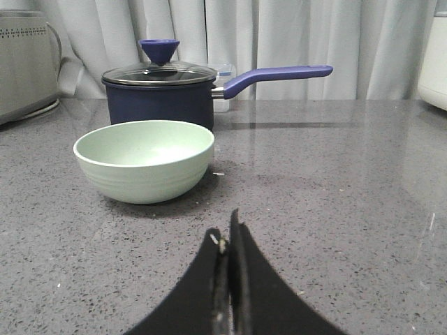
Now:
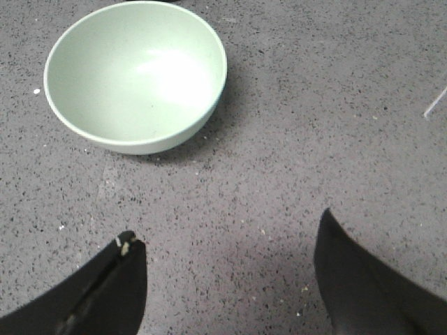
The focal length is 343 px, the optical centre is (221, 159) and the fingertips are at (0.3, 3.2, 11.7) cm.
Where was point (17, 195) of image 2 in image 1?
[15, 240]
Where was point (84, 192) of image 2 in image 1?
[81, 236]
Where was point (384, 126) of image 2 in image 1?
[351, 194]
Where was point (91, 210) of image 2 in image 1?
[85, 246]
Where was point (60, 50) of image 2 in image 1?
[86, 139]
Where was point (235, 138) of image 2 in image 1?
[223, 203]
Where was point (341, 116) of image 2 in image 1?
[313, 190]
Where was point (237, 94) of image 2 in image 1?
[224, 182]
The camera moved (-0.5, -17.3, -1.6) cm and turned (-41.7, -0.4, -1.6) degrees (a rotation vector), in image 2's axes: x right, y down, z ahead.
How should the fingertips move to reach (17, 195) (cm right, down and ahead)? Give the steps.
Same point in image 1: (15, 240)
Lens distortion: small
Corrected for the turn = (15, 240) rotated by (41.7, 0.4, 1.6) degrees = (-3, -33)
Shift in y = -33 − 195 = -228 px
Pixels from centre = -33 − 159 = -192 px
Depth = (focal length × move down − pixels from centre × move ahead) / shift = (343 × (-17.3) − (-192) × (-1.6)) / (-228) = (-5933.9 − 307.2) / (-228) = -6241.1 / (-228) = 27.4 cm
Right of the camera ≈ -16.1 cm
Down from the camera ≈ 2.9 cm
Offset = (right, down, depth) − fingertips = (-16.1, 2.9, 27.4) − (0.3, 3.2, 11.7) = (-16.4, -0.3, 15.7) cm
Between the fingers? no
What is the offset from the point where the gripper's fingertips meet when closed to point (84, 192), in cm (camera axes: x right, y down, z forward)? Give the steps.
Same point in image 1: (81, 236)
Lens distortion: small
Corrected for the turn = (81, 236) rotated by (41.7, 0.4, 1.6) degrees = (69, -36)
Shift in y = -36 − 192 = -228 px
Pixels from centre = -36 − 159 = -195 px
Depth = (focal length × move down − pixels from centre × move ahead) / shift = (343 × (-17.3) − (-195) × (-1.6)) / (-228) = (-5933.9 − 312) / (-228) = -6245.9 / (-228) = 27.4 cm
Right of the camera ≈ -10.8 cm
Down from the camera ≈ 2.7 cm
Offset = (right, down, depth) − fingertips = (-10.8, 2.7, 27.4) − (0.3, 3.2, 11.7) = (-11.1, -0.5, 15.7) cm
Between the fingers? no
